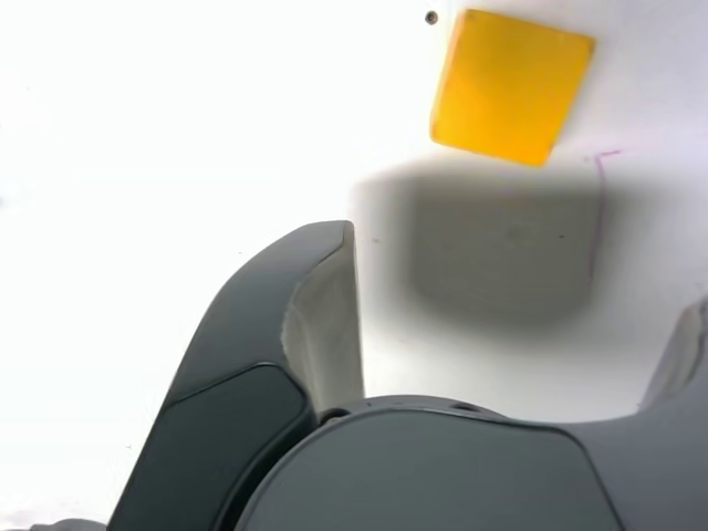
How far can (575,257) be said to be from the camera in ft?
0.65

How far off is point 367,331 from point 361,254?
0.05 m

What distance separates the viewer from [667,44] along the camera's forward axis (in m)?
0.15

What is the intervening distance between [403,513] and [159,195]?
0.21 metres

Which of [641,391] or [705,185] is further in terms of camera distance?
[641,391]

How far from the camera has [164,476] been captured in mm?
61

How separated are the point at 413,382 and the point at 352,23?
0.610 ft

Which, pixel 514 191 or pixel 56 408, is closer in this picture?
pixel 514 191

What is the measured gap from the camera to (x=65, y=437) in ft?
1.10

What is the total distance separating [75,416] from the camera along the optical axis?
319mm

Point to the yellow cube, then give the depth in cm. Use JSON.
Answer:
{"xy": [511, 85], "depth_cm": 13.5}

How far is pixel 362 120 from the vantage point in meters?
0.18

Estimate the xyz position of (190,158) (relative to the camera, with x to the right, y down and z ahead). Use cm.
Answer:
(-7.6, -5.1, 20.5)

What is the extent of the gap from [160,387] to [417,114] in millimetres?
238

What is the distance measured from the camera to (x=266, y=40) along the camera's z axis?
0.17 meters

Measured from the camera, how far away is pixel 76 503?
380 millimetres

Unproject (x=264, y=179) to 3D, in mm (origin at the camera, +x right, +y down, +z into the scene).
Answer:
(-40, -41, 204)

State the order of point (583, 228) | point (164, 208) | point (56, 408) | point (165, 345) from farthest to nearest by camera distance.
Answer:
point (56, 408), point (165, 345), point (164, 208), point (583, 228)
